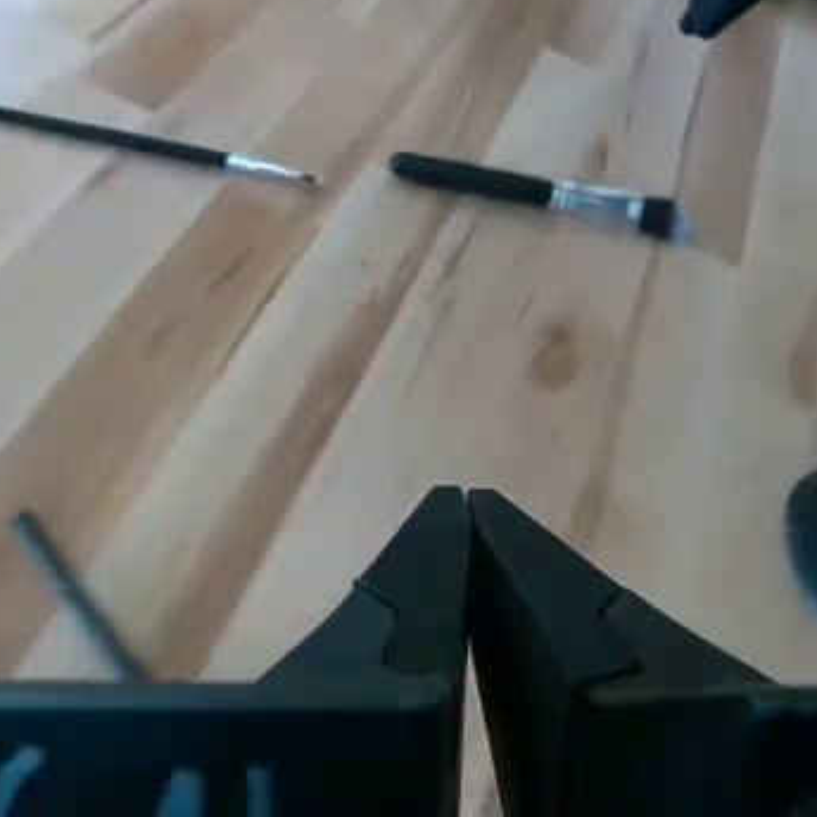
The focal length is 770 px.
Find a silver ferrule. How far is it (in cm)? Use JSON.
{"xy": [592, 200], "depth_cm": 35.4}
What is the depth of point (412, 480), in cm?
26.4
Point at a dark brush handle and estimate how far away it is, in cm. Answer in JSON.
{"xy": [442, 174], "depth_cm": 33.8}
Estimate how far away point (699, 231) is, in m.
0.370
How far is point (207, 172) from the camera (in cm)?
31.5
